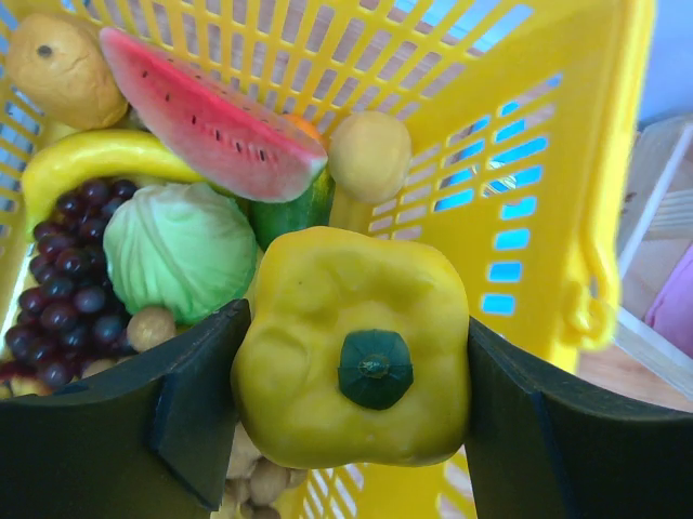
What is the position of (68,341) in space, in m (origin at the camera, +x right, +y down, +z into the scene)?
(-0.174, 0.048, 0.256)

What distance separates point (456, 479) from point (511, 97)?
0.627 feet

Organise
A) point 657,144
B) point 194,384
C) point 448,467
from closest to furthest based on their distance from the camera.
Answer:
point 194,384 < point 448,467 < point 657,144

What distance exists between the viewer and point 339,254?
0.378ft

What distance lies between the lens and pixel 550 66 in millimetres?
197

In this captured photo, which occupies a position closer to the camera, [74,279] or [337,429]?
[337,429]

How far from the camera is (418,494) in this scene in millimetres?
210

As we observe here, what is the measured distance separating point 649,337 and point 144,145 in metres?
0.48

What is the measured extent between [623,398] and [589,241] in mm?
100

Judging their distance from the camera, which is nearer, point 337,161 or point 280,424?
point 280,424

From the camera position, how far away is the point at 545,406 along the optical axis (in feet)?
0.25

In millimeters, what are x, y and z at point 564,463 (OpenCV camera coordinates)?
(35, 33, 69)

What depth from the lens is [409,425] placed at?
108 mm

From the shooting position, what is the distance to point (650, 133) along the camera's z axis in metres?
0.47

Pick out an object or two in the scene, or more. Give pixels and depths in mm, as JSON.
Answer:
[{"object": "yellow toy pepper", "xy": [351, 351], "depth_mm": 107}, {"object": "banana", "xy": [96, 163], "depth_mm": 289}, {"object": "green cabbage", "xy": [178, 249], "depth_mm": 257}, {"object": "watermelon slice", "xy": [206, 114], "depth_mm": 244}]

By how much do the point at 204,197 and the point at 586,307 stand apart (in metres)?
0.23

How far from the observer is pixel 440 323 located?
11.4 centimetres

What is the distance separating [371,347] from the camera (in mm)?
107
